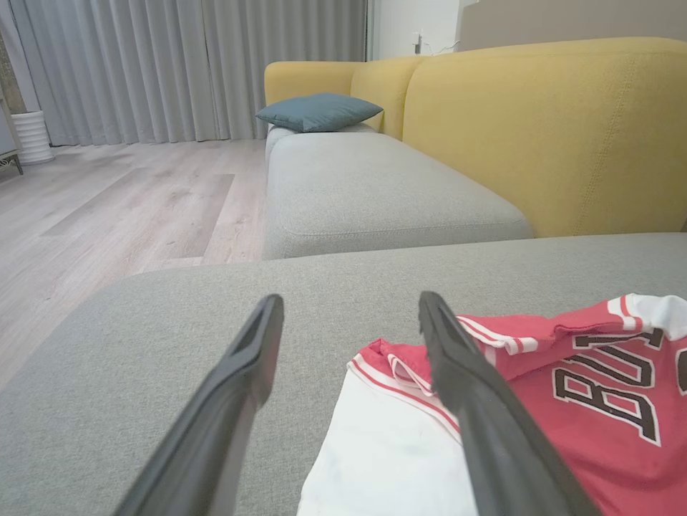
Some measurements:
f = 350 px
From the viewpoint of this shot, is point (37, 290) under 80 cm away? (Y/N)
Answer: N
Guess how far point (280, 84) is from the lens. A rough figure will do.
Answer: 268 cm
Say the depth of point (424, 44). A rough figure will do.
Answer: 209 cm
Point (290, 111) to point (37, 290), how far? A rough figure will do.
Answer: 125 cm
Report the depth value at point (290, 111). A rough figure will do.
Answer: 172 cm
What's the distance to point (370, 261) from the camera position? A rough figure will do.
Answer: 48 cm
